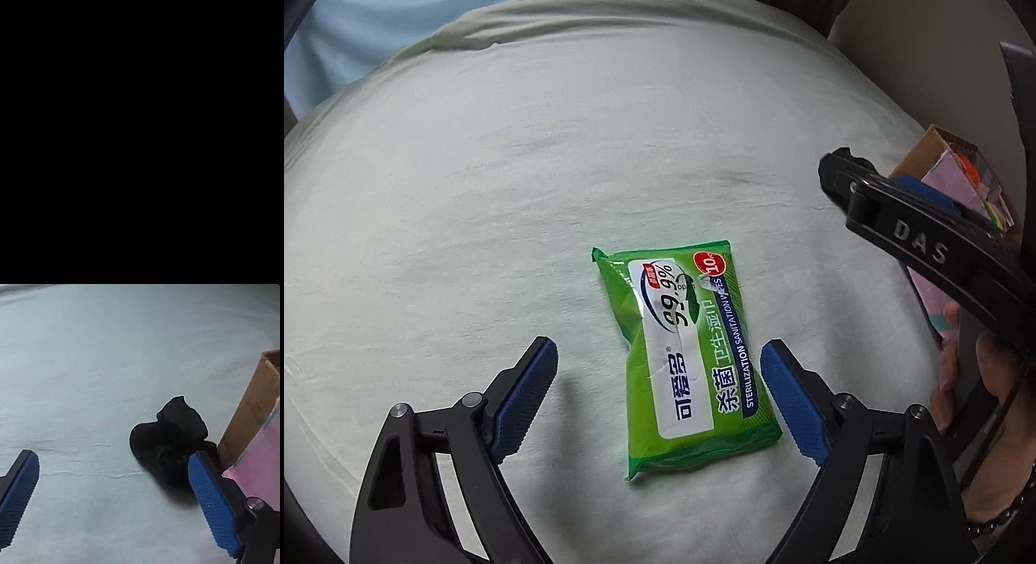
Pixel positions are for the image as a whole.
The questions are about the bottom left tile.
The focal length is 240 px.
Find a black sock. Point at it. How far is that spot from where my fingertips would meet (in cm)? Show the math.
Where the fingertips would meet: pixel (113, 456), depth ~ 12.9 cm
Black sock: pixel (169, 446), depth ~ 15.8 cm
Ahead = object depth - fingertip depth = 15.8 - 12.9 = 2.9 cm
Right of the fingertips ~ 3.9 cm
Down from the fingertips ~ 0.2 cm
Straight-line distance = sqrt(ahead**2 + right**2 + down**2) = sqrt(2.9**2 + 3.9**2 + 0.2**2) = 4.9 cm
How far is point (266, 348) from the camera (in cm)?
25.8
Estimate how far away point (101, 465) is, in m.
0.171
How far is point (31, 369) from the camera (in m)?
0.243
